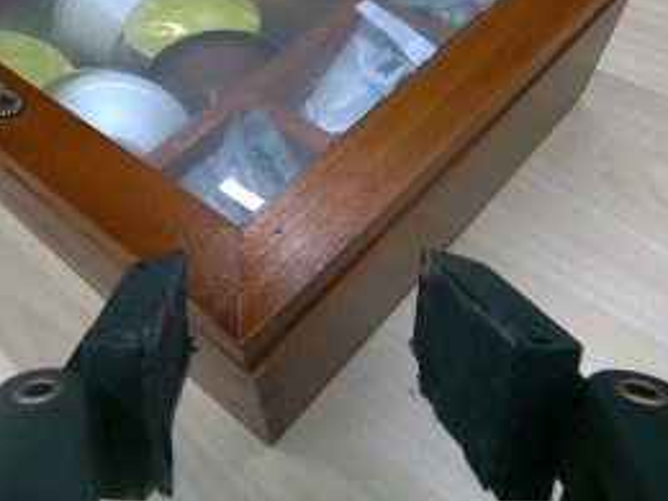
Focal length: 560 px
(1) In three-dimensional space, how far apart are pixel (170, 399) and pixel (517, 476) (millimetres)? No need to be exact. Tell me briefly.
Solution: ~48 mm
(2) In three-dimensional space, how far apart are pixel (240, 186) and pixel (134, 75) (millimetres)? No need to be exact. Tell me briefly.
Solution: ~71 mm
(3) In three-dimensional space, how far apart are pixel (522, 29) and pixel (612, 175) (millimetres)? No need to be exact. Tell me briefly.
Solution: ~81 mm
(4) Find the depth of pixel (522, 29). Give it in millimetres. No need to be exact. Tell me briefly.
Solution: Estimated at 172 mm.
(5) Tell me the distance between the camera and pixel (134, 75). Give it in millimetres. No need to be exact. Tell me briefly.
Solution: The depth is 186 mm.
(6) Let me know the depth of pixel (170, 399). Give it in millimetres. No need to be exact. Tell me briefly.
Solution: 79 mm from the camera.
